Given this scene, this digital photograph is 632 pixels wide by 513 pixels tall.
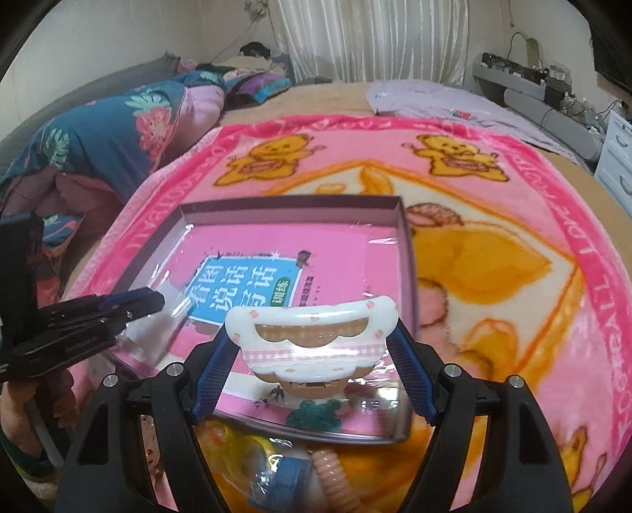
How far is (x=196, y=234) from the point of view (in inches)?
12.26

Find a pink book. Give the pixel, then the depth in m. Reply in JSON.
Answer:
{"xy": [252, 283], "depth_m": 0.229}

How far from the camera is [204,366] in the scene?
74 millimetres

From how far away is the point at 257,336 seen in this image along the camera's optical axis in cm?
9.8

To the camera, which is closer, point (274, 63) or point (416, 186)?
point (416, 186)

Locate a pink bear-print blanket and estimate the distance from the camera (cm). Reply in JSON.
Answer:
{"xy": [494, 276], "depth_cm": 19.6}

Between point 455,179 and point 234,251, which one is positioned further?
point 455,179

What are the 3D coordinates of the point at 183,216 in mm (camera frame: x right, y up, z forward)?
(-193, 65, 318)

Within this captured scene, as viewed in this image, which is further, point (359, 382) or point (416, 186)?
point (416, 186)

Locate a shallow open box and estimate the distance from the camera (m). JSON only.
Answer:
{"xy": [406, 244], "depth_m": 0.205}

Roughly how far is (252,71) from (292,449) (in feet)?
7.448

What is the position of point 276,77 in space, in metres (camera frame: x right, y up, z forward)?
(-0.218, 1.080, 1.128)

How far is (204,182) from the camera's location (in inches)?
16.83

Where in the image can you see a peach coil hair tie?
(335,473)

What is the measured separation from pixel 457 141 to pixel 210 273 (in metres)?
0.543

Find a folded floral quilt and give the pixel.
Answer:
(98, 138)

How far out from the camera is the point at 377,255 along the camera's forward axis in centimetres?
23.8

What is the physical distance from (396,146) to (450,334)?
0.381 meters

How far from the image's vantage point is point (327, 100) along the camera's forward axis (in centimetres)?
84.0

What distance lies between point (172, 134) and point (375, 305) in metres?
0.623

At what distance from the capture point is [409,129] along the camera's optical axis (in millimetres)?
475

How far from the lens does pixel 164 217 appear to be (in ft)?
1.215
